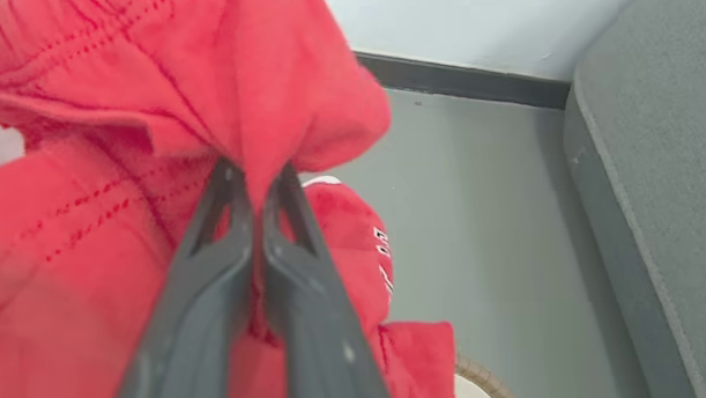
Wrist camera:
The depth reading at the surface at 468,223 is 63.9cm.
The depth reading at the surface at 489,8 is 61.3cm.
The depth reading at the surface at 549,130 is 75.7cm.
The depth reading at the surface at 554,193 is 70.5cm.
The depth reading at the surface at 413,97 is 70.4cm.
